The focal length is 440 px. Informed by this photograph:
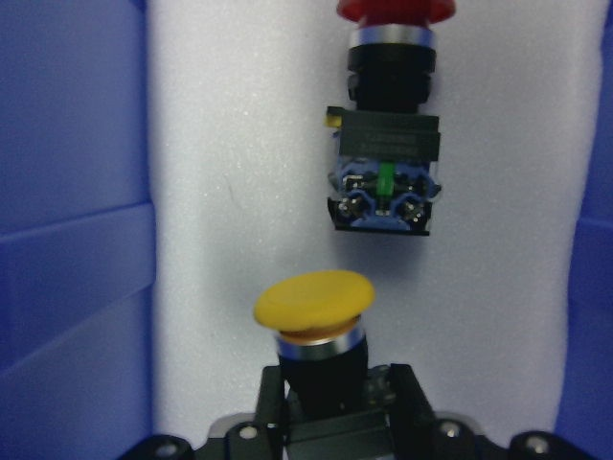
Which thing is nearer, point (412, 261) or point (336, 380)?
point (336, 380)

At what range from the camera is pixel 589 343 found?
169mm

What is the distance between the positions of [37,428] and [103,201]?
68 millimetres

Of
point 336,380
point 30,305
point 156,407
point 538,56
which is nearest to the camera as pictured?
point 30,305

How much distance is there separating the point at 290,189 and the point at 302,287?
1.65 inches

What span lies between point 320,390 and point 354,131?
8.2cm

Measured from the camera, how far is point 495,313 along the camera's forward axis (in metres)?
0.182

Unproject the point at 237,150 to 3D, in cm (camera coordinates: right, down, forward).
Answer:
(-2.8, -3.2, 17.6)

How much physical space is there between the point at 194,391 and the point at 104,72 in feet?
0.427

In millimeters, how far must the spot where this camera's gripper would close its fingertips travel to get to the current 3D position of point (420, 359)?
43

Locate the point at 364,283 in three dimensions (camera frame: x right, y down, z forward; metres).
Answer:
(0.019, 0.018, 0.154)

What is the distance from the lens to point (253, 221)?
18.0 cm

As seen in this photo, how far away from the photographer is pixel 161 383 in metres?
0.190

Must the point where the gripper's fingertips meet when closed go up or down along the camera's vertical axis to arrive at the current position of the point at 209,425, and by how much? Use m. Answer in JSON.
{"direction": "down", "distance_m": 0.026}

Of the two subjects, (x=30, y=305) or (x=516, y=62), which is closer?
(x=30, y=305)

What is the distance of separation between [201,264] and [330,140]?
7.3cm

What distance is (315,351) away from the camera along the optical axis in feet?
0.444

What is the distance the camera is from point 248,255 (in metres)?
0.182

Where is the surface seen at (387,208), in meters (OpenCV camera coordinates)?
(0.026, -0.008, 0.149)

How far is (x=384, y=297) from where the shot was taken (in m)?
0.183

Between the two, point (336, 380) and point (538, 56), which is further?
point (538, 56)

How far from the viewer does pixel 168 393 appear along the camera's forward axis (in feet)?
0.626

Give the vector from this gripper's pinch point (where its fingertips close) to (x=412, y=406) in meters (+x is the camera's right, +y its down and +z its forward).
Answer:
(0.017, -0.007, -0.033)

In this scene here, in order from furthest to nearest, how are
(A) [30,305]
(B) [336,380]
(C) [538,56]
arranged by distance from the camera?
1. (C) [538,56]
2. (B) [336,380]
3. (A) [30,305]

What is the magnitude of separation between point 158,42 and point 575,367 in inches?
8.14

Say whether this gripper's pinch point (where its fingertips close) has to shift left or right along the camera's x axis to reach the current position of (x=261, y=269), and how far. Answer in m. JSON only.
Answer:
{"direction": "left", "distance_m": 0.032}

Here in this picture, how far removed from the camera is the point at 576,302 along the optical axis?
175 millimetres
